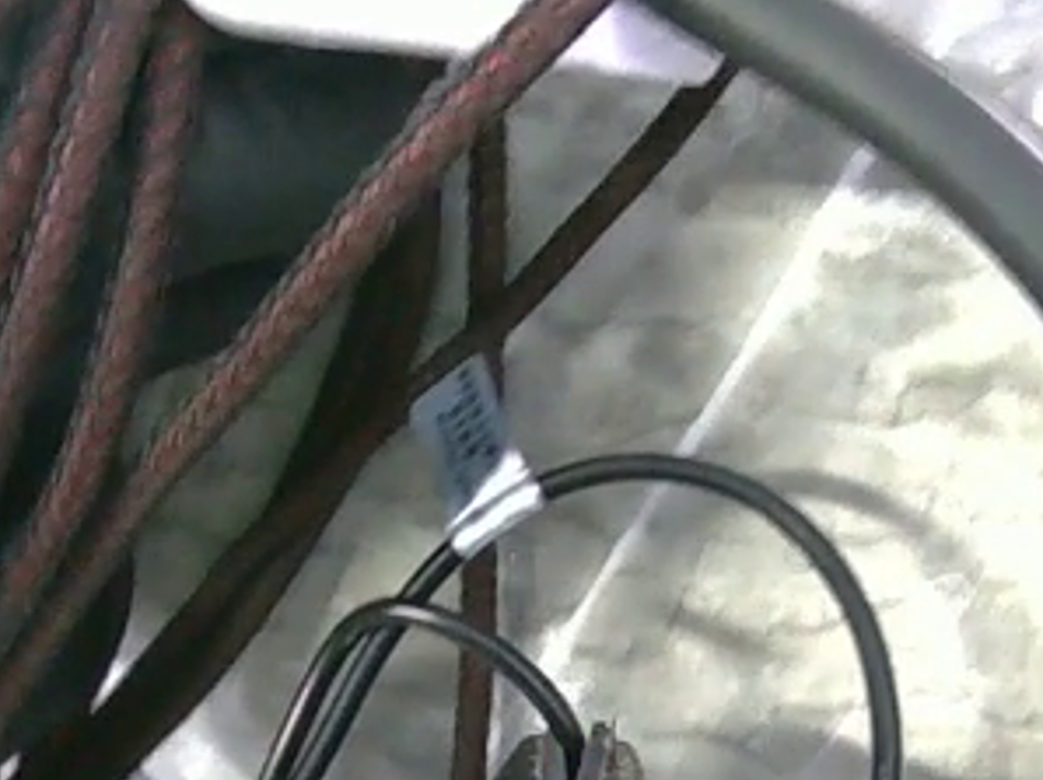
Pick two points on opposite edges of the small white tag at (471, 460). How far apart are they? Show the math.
True span ~ 2.0 cm
Edges: (438, 381), (502, 533)
Apparent span = sqrt((502 - 438)**2 + (533 - 381)**2) = 165 px
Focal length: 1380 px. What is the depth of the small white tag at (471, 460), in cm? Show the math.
Depth = focal length * true span / apparent span = 1380 * 2.0 / 165 = 16.7 cm
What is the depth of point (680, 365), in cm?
16.2
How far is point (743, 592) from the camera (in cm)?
16.4
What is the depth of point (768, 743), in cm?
16.6
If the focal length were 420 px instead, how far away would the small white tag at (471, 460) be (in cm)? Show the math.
Depth = focal length * true span / apparent span = 420 * 2.0 / 165 = 5.1 cm
